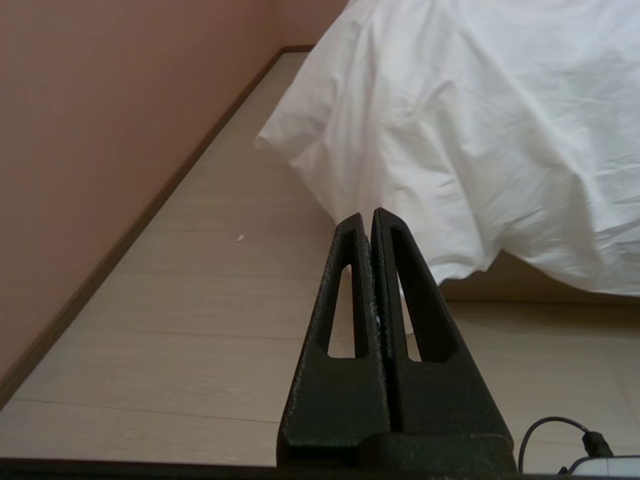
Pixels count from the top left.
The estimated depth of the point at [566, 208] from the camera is 24.1 inches.
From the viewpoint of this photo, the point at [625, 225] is 24.0 inches away.
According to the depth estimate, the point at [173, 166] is 61.3 inches from the camera.
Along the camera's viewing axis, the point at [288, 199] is 55.8 inches out.
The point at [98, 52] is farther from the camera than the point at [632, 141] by 23.1 inches.
